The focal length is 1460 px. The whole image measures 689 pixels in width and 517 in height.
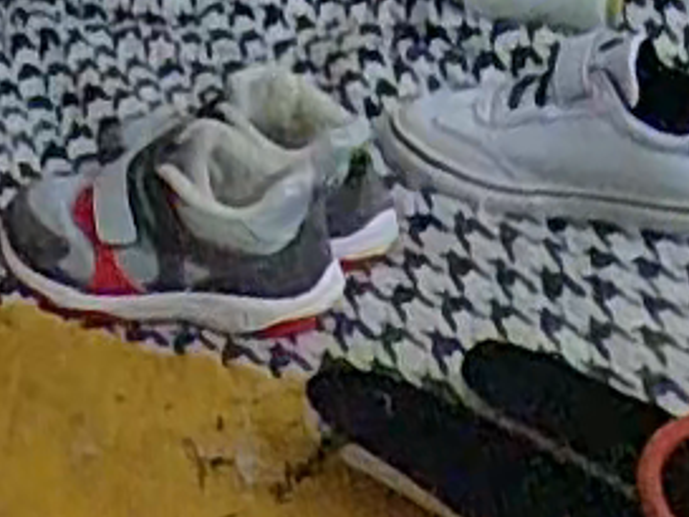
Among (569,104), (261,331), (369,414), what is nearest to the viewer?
(369,414)

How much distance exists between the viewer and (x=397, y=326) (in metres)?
0.641

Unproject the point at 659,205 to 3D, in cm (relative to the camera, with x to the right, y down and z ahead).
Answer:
(15.2, -2.6, 71.7)

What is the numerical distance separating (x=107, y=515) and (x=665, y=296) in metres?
0.287

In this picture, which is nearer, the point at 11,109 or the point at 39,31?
the point at 11,109

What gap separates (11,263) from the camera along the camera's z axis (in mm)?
648

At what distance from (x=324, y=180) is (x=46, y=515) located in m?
0.202

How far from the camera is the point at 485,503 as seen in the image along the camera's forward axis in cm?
52.2

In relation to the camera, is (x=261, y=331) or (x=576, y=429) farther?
(x=261, y=331)

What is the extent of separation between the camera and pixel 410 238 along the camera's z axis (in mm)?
703

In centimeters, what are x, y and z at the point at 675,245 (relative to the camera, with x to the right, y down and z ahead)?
(15.8, -0.6, 71.0)

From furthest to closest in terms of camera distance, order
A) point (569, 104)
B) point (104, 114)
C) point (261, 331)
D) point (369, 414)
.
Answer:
point (104, 114) > point (569, 104) > point (261, 331) > point (369, 414)

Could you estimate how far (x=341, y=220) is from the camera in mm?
668

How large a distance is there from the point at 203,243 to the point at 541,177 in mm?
190

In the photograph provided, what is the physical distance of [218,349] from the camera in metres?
0.623

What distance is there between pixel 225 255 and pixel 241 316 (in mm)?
28

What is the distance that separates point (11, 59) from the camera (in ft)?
3.004

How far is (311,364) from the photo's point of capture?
0.623m

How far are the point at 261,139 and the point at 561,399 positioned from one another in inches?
7.45

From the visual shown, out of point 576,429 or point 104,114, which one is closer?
point 576,429

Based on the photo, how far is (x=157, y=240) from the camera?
24.43 inches

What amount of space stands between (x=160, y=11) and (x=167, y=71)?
0.328ft

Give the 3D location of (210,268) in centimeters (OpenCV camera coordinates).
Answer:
(-5.7, 0.4, 62.0)
